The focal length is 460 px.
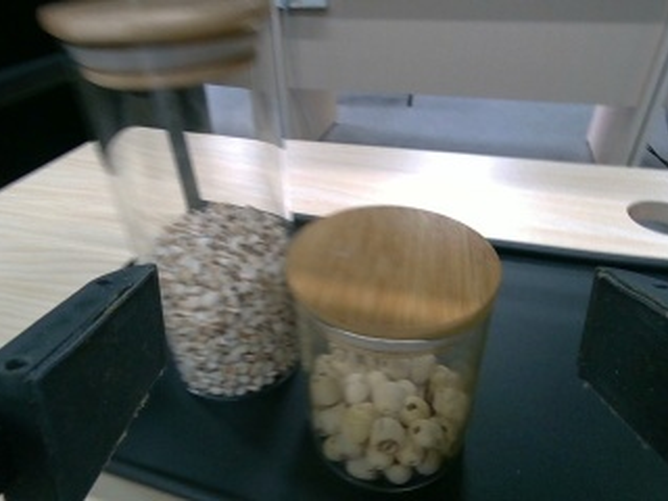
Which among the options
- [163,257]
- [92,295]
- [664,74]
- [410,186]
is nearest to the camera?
[92,295]

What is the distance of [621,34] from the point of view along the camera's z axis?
4.896 feet

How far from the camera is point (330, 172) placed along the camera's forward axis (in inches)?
19.33

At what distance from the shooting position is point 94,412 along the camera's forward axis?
0.230 ft

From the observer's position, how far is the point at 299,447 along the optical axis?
0.716 feet

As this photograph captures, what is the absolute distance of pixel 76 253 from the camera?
0.379 meters

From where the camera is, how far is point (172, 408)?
238 mm

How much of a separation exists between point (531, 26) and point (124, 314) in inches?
71.88

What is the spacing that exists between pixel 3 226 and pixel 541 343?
1.519 feet

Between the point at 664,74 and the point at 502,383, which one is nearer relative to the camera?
the point at 502,383

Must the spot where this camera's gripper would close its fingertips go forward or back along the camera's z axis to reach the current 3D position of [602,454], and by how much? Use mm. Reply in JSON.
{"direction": "forward", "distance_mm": 98}

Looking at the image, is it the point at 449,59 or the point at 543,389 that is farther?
the point at 449,59

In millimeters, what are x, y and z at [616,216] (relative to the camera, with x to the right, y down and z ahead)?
(246, -30, 397)

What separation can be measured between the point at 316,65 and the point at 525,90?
2.707ft

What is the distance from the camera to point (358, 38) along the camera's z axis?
1776mm

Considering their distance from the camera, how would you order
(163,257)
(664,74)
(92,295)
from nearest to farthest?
(92,295)
(163,257)
(664,74)

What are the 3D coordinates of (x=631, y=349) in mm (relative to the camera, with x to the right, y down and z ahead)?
(53, 18, 82)

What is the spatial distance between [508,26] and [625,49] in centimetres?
38.4

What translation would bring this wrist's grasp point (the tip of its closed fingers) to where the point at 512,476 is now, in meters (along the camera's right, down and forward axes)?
(0.072, 0.094, 0.089)

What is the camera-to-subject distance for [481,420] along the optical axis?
0.227 m

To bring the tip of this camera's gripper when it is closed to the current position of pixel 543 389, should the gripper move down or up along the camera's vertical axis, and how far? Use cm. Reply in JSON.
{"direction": "down", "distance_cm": 6.8}

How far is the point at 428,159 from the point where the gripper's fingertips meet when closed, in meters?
0.421

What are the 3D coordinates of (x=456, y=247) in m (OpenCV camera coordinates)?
(0.048, -0.001, 0.178)

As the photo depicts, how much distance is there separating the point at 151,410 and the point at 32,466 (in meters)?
0.193

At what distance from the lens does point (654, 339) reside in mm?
77

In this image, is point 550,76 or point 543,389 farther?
point 550,76

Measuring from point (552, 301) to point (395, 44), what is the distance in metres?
1.667
